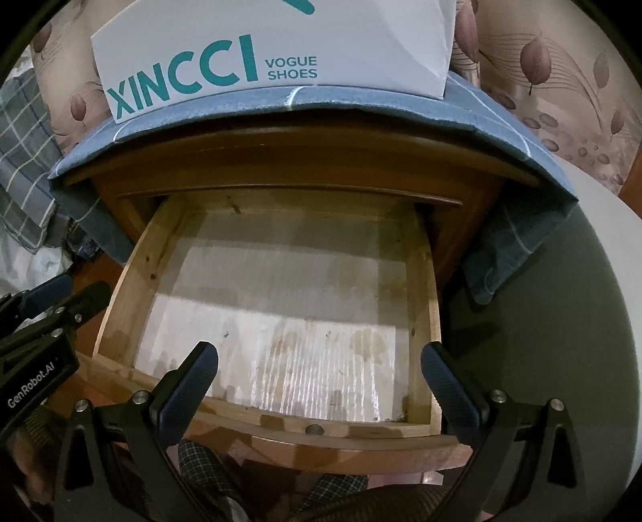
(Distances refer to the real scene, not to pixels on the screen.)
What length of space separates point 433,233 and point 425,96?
15.8 centimetres

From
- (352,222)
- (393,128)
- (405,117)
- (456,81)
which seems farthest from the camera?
(352,222)

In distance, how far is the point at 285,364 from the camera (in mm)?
251

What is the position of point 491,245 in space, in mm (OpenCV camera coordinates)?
(157, -24, 187)

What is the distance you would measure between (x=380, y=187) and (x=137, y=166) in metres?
0.23

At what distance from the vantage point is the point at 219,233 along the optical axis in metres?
0.35

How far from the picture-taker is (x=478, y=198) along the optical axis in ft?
0.56

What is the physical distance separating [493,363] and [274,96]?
35.4cm

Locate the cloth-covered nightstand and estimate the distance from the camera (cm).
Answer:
[280,160], 17.3 cm

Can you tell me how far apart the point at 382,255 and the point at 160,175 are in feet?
0.92

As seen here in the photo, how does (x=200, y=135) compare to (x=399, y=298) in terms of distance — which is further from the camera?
(x=399, y=298)

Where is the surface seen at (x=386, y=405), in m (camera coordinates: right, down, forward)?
(0.068, 0.138, 0.223)

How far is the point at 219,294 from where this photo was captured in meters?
0.30

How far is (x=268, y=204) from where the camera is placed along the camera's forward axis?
1.171 feet

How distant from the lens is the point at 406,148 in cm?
12.3

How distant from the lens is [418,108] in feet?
0.29

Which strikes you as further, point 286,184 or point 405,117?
point 286,184

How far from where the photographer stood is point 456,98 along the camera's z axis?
4.69 inches
